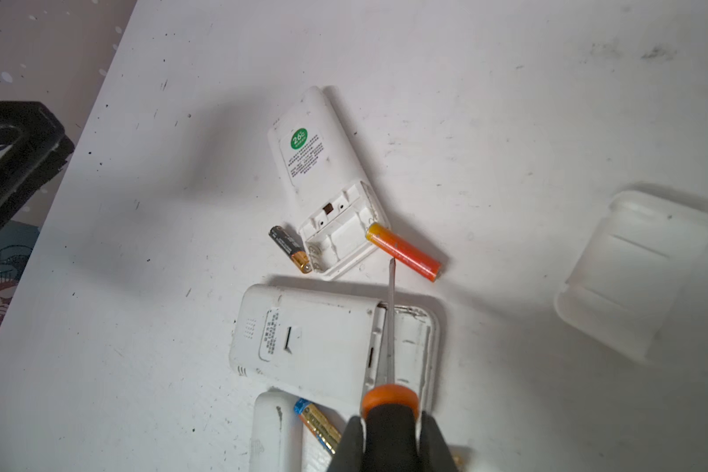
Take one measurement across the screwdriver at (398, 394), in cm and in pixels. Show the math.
Physical span: about 1.5 cm
Endpoints: (366, 393), (416, 395)
Apparent span = sqrt((416 - 366)^2 + (395 - 393)^2) = 50 px
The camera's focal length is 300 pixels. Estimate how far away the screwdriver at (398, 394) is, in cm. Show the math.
Distance from the camera = focal length * physical span / apparent span = 300 * 1.5 / 50 = 9.0 cm
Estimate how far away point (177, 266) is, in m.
0.265
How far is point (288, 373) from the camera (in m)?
0.163
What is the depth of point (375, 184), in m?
0.185
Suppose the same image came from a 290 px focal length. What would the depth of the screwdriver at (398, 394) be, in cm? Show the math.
Distance from the camera = focal length * physical span / apparent span = 290 * 1.5 / 50 = 8.7 cm
